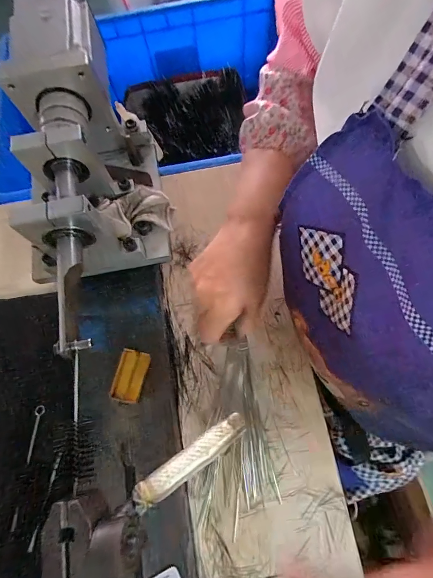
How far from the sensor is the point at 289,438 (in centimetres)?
36.1

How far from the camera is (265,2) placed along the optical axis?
69.6cm

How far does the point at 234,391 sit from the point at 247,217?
0.202 meters

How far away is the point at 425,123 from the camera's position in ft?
0.518

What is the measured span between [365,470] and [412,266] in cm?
33.2

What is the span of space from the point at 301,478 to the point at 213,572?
12.5 cm

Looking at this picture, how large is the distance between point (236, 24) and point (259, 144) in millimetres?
594

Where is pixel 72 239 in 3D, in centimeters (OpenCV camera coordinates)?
(-12.1, -4.2, 27.3)

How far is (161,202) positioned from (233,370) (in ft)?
0.689

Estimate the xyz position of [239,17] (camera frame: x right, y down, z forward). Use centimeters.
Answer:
(4.9, -58.8, 70.9)

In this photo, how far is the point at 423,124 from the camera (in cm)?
15.9

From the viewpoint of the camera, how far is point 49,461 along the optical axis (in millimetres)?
344

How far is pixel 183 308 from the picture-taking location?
0.411 m

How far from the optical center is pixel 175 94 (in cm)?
75.0

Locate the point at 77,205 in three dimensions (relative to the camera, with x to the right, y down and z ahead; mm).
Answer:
(-106, -64, 250)

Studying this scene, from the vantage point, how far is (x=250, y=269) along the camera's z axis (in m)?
0.291

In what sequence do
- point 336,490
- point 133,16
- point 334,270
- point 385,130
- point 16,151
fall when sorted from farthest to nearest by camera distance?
point 133,16 → point 336,490 → point 16,151 → point 334,270 → point 385,130

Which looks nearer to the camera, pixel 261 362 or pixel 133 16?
pixel 261 362

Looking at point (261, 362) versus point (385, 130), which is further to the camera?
point (261, 362)

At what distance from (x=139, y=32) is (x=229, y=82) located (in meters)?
0.219

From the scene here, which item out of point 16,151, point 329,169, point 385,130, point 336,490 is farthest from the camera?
point 336,490

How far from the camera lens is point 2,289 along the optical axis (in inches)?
17.09

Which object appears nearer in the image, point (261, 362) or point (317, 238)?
point (317, 238)
